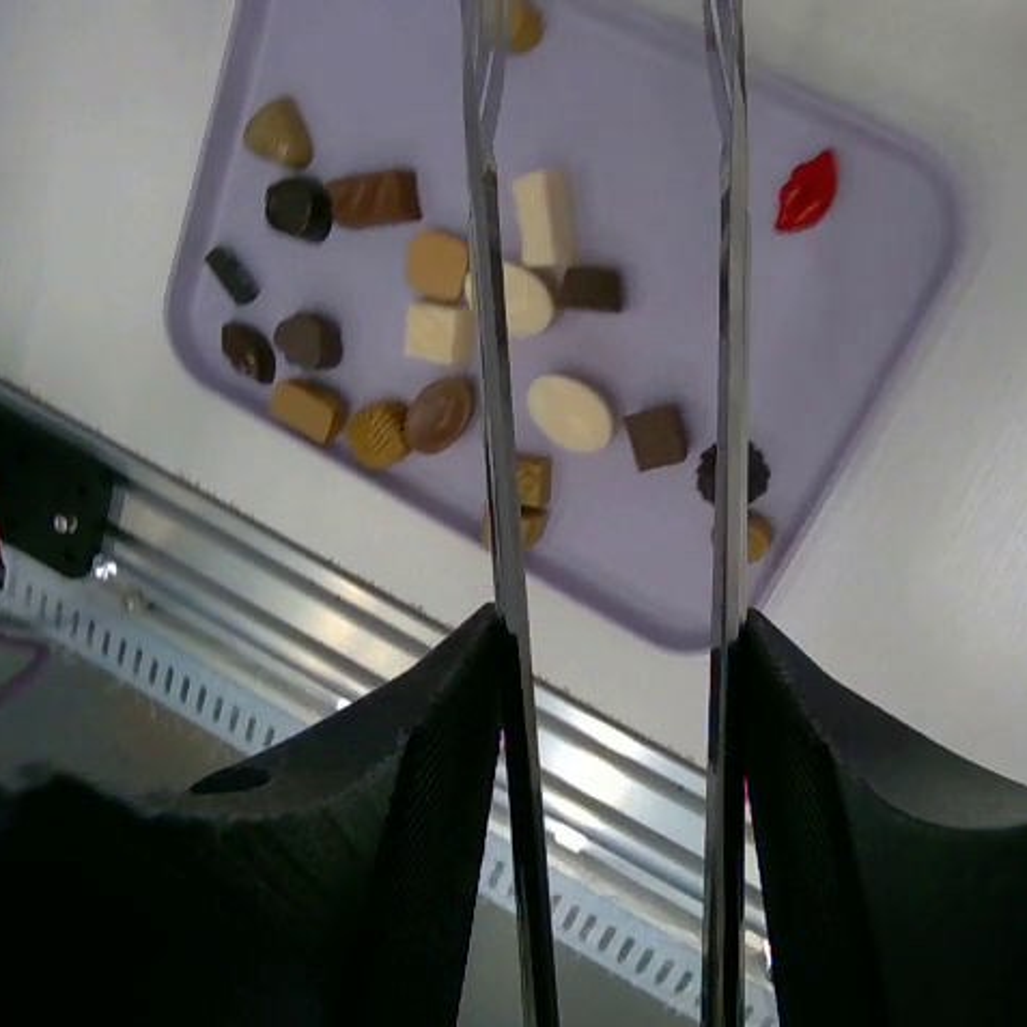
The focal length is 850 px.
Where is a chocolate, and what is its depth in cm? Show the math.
Position in the image: (296, 203)
Edges: (265, 209), (330, 209)
Size in the image = 330 - 265 = 65 px
Physical size: about 2.7 cm
Depth = focal length * physical size / size in the image = 850 * 2.7 / 65 = 35.3 cm
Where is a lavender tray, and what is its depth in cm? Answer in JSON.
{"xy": [606, 102], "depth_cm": 32.2}
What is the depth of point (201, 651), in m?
0.450
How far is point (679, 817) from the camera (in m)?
0.398
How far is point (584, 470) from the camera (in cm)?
36.3
